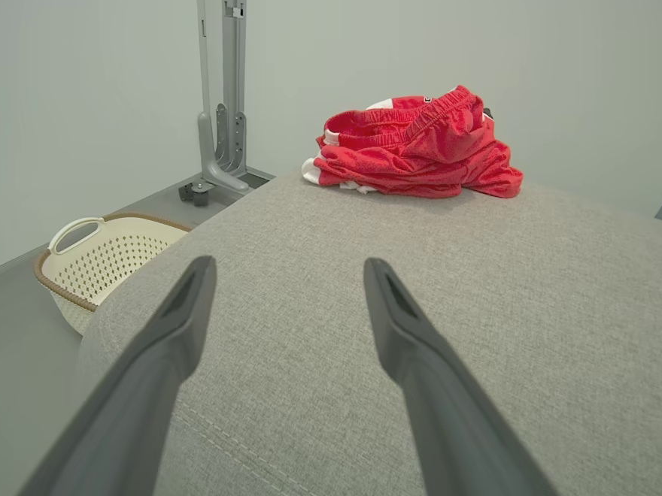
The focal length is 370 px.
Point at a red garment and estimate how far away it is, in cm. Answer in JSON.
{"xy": [420, 149], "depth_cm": 35.0}
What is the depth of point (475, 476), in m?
0.055
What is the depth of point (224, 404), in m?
0.223
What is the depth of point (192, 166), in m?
1.006
